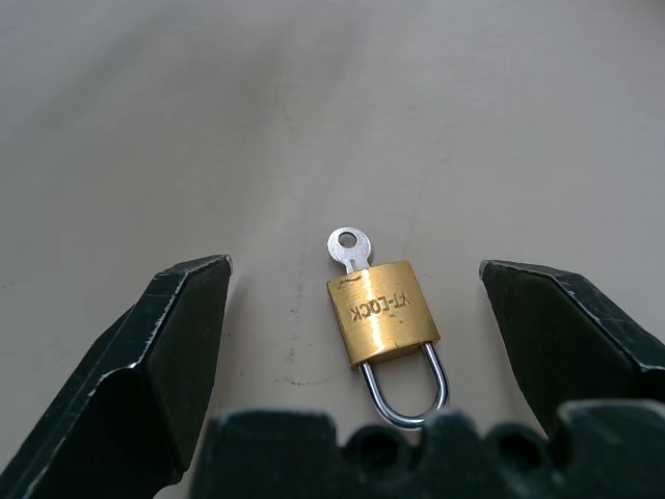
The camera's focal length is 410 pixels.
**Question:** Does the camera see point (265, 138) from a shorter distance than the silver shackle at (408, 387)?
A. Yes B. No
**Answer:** B.

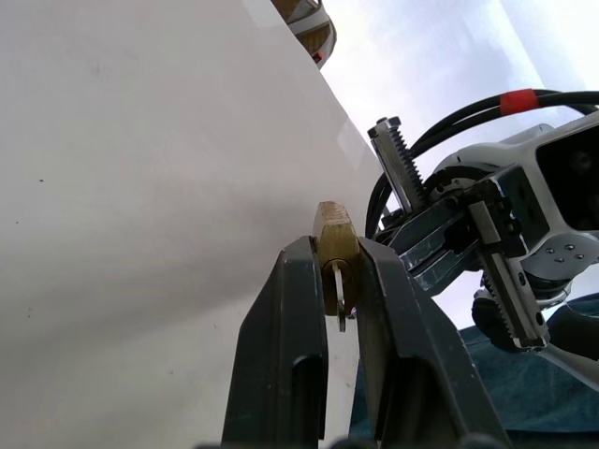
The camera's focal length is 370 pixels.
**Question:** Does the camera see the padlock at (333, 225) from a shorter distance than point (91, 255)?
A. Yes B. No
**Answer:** A.

